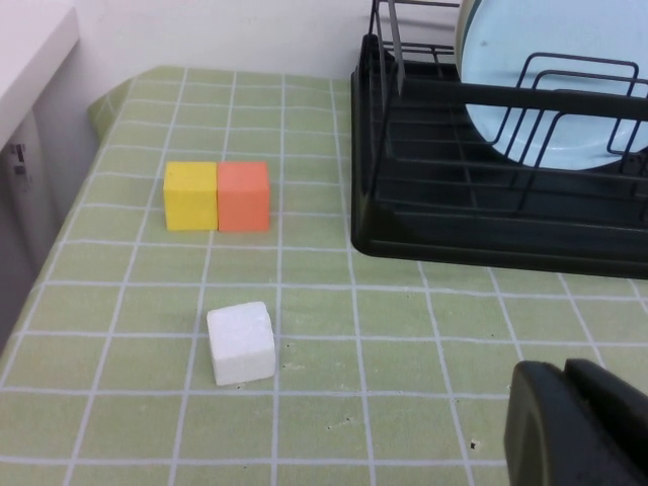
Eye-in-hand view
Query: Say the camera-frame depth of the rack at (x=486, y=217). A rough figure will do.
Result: 44 cm
